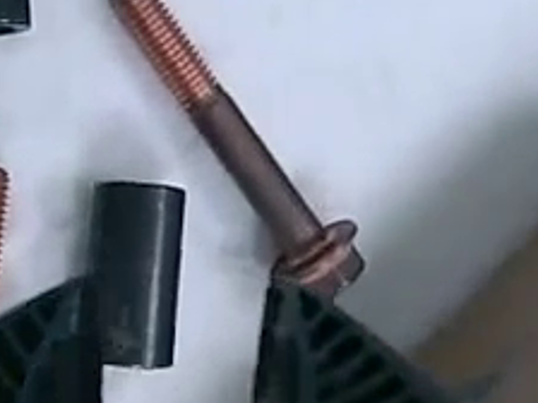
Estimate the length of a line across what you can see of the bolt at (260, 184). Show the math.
Physical size ≈ 7.2 cm
Edges: (113, 10), (346, 285)
Size in the image = √((346 - 113)² + (285 - 10)²) = 360 px
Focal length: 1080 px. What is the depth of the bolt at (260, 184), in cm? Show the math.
Distance = focal length × physical size / size in the image = 1080 × 7.2 / 360 = 21.6 cm
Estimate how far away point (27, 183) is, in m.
0.21
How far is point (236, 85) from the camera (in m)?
0.23
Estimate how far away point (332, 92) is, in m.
0.23
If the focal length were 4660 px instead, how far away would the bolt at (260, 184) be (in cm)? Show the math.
Distance = focal length × physical size / size in the image = 4660 × 7.2 / 360 = 93.2 cm
